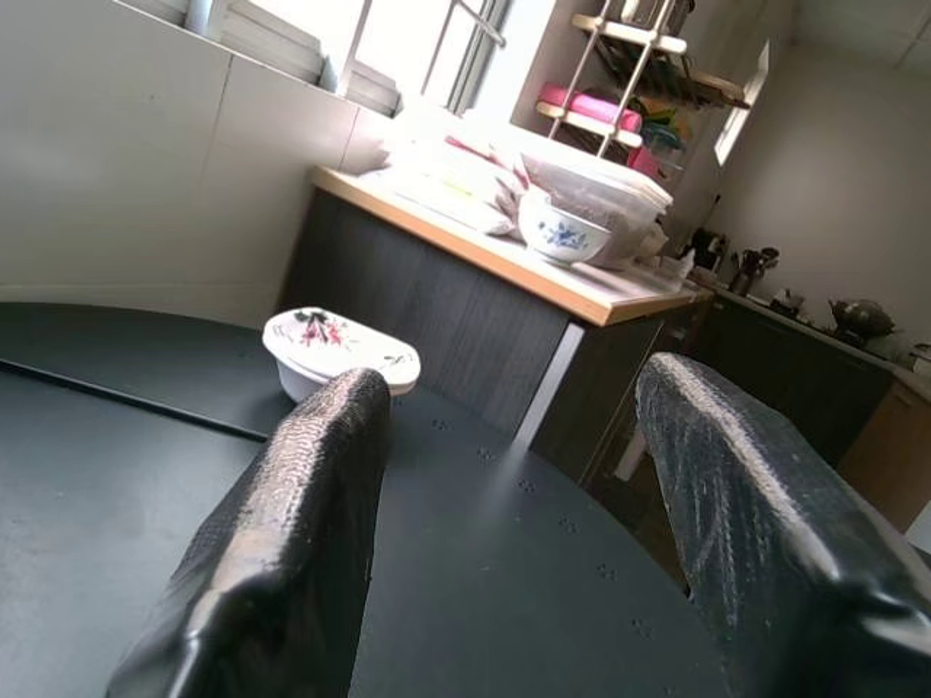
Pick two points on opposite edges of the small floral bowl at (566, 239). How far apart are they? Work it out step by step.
Physical size ≈ 10.2 cm
Edges: (520, 214), (594, 254)
Size in pixels = sqrt((594 - 520)^2 + (254 - 214)^2) = 84 px
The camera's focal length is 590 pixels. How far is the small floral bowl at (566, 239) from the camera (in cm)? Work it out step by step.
Depth = focal length * physical size / size in pixels = 590 * 10.2 / 84 = 71.6 cm
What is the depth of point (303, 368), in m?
0.457
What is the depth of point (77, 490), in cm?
32.9
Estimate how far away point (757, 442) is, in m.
0.069
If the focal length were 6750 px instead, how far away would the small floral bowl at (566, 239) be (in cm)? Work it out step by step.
Depth = focal length * physical size / size in pixels = 6750 * 10.2 / 84 = 819.6 cm
